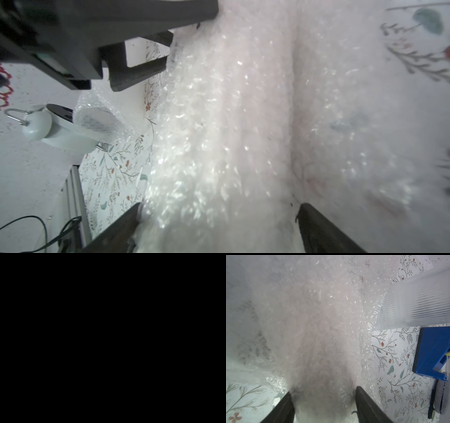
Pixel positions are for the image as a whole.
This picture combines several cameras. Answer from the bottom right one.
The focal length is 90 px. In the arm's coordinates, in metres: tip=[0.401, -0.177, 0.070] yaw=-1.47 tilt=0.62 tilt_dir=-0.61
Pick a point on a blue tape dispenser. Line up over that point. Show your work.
Blue tape dispenser: at (433, 349)
Going straight down, the gripper lands at: (312, 370)
Error right in the picture ≈ 0.370 m
Error up in the picture ≈ 0.013 m
Picture right, in the arm's axes = (cos(yaw), sin(yaw)) = (cos(-1.47), sin(-1.47)) = (0.101, -0.995)
Picture up, in the arm's axes = (-sin(yaw), cos(yaw)) = (0.995, 0.101)
Move = error right × picture right + error up × picture up = 0.370 × (0.101, -0.995) + 0.013 × (0.995, 0.101) = (0.050, -0.367) m
Goal = tip + move = (0.401, -0.177) + (0.050, -0.367) = (0.451, -0.544) m
Length of the move = √(0.050² + (-0.367)²) = 0.370 m
Lined up before moving (within 0.02 m)? 0.370 ≥ 0.02, so no
